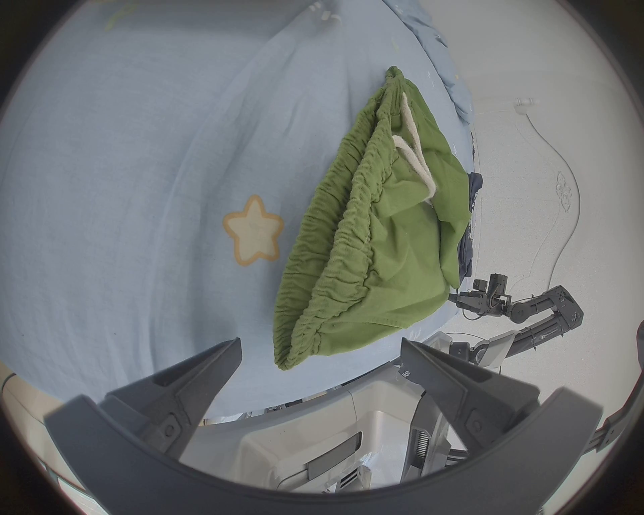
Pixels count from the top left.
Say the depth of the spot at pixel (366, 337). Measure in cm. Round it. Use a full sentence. Looking through the camera, the spot at pixel (366, 337) is about 13 cm away.
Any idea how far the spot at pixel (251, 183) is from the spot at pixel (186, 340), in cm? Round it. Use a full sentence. Measured point to point, the spot at pixel (251, 183) and the spot at pixel (186, 340) are 9 cm apart.
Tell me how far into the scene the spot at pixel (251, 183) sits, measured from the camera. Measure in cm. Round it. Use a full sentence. The spot at pixel (251, 183) is at a depth of 9 cm.
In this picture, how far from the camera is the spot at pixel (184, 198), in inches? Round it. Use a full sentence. The distance between the lens and the spot at pixel (184, 198) is 3 in.
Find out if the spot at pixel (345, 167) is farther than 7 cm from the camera yes
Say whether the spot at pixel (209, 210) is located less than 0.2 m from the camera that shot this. yes
